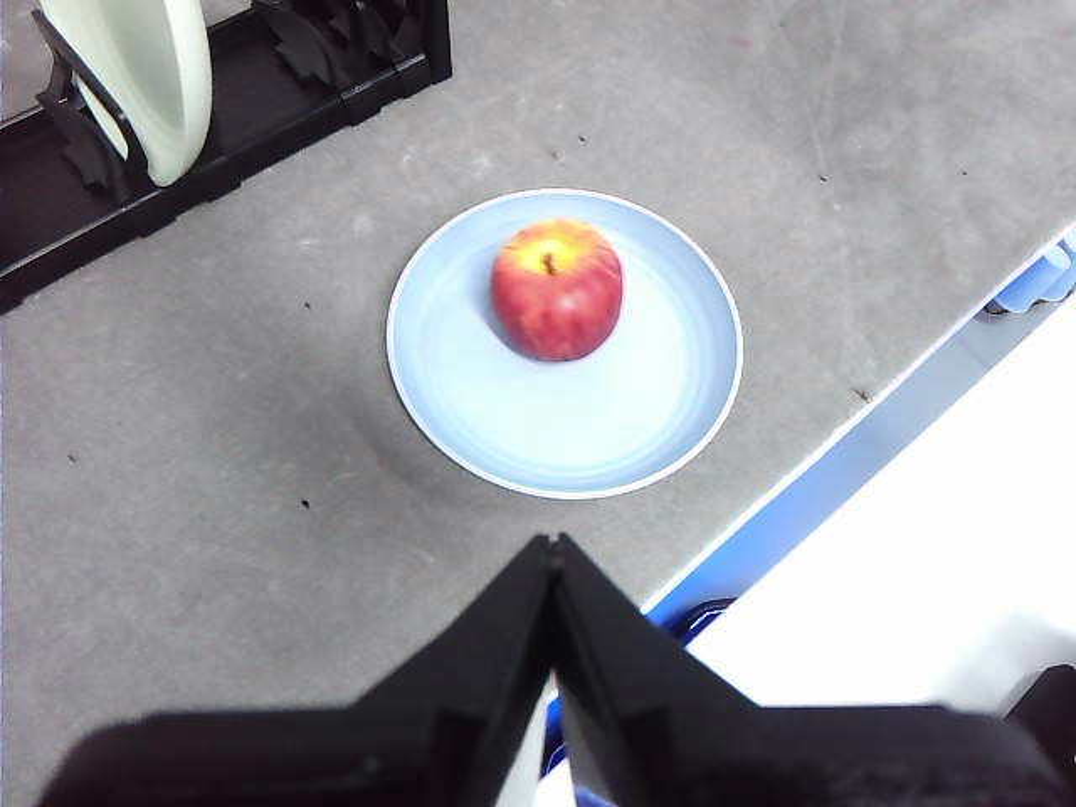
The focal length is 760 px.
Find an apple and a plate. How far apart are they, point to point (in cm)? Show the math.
Apple: pixel (559, 286), depth ≈ 41.1 cm
Plate: pixel (654, 395), depth ≈ 43.4 cm
Offset in the image plane ≈ 8.0 cm
Depth offset = 43.4 - 41.1 = 2.3 cm
Straight-line distance = √(offset in the image plane² + depth offset²) = √(8.0² + 2.3²) = 8.3 cm
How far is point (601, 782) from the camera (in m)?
0.085
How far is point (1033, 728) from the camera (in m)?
0.359
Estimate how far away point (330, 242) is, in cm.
46.7
